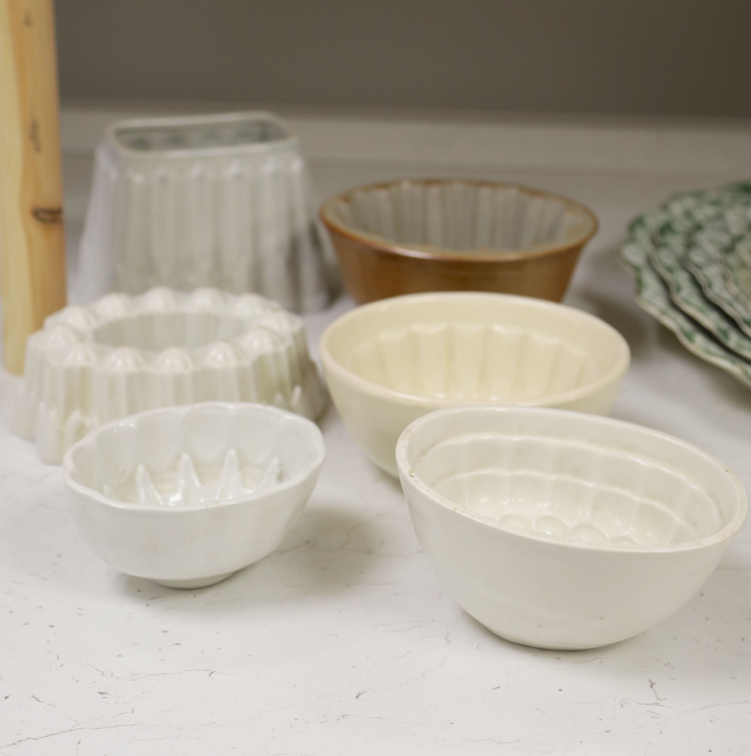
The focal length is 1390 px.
the brown rim of bowl at (449, 253) longest visible dimension ... 18cm.
the brown rim of bowl at (449, 253) depth ... 90cm.
